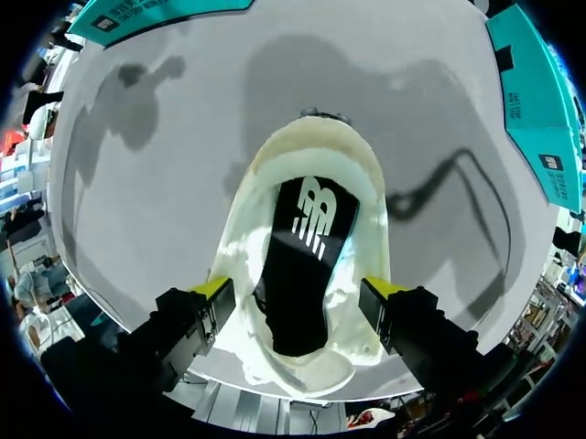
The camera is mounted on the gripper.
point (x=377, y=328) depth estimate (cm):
7.4
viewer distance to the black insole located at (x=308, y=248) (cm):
14.1
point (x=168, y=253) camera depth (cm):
19.9
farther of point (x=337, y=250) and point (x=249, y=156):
point (x=249, y=156)
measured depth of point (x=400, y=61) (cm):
14.3
